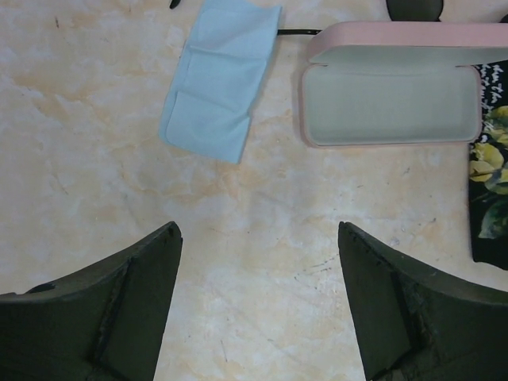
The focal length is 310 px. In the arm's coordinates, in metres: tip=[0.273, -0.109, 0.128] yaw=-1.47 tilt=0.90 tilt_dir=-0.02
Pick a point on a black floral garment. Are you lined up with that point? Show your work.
Black floral garment: at (489, 150)
Going straight down, the gripper lands at: (242, 216)
Error right in the picture ≈ 0.217 m
Error up in the picture ≈ 0.056 m
Picture right, in the arm's axes = (cos(yaw), sin(yaw)) = (cos(-1.47), sin(-1.47)) = (0.101, -0.995)
Picture up, in the arm's axes = (-sin(yaw), cos(yaw)) = (0.995, 0.101)
Move = error right · picture right + error up · picture up = 0.217 · (0.101, -0.995) + 0.056 · (0.995, 0.101) = (0.078, -0.210) m
Goal = tip + move = (0.273, -0.109) + (0.078, -0.210) = (0.351, -0.319) m
Distance to move = √(0.078² + (-0.210)²) = 0.224 m
Lined up (within 0.02 m)? 0.224 ≥ 0.02, so no
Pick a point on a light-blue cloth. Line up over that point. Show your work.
Light-blue cloth: at (205, 119)
Going straight down, the gripper lands at: (242, 216)
Error right in the picture ≈ -0.030 m
Error up in the picture ≈ 0.079 m
Picture right, in the arm's axes = (cos(yaw), sin(yaw)) = (cos(-1.47), sin(-1.47)) = (0.101, -0.995)
Picture up, in the arm's axes = (-sin(yaw), cos(yaw)) = (0.995, 0.101)
Move = error right · picture right + error up · picture up = -0.030 · (0.101, -0.995) + 0.079 · (0.995, 0.101) = (0.076, 0.038) m
Goal = tip + move = (0.273, -0.109) + (0.076, 0.038) = (0.349, -0.071) m
Distance to move = √(0.076² + 0.038²) = 0.085 m
Lined up to begin with (within 0.02 m)? 0.085 ≥ 0.02, so no
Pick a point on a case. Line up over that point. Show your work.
Case: at (392, 82)
Going straight down, the gripper lands at: (242, 216)
Error right in the picture ≈ 0.135 m
Error up in the picture ≈ 0.118 m
Picture right, in the arm's axes = (cos(yaw), sin(yaw)) = (cos(-1.47), sin(-1.47)) = (0.101, -0.995)
Picture up, in the arm's axes = (-sin(yaw), cos(yaw)) = (0.995, 0.101)
Move = error right · picture right + error up · picture up = 0.135 · (0.101, -0.995) + 0.118 · (0.995, 0.101) = (0.131, -0.122) m
Goal = tip + move = (0.273, -0.109) + (0.131, -0.122) = (0.404, -0.231) m
Distance to move = √(0.131² + (-0.122)²) = 0.179 m
Lined up to begin with (within 0.02 m)? 0.179 ≥ 0.02, so no
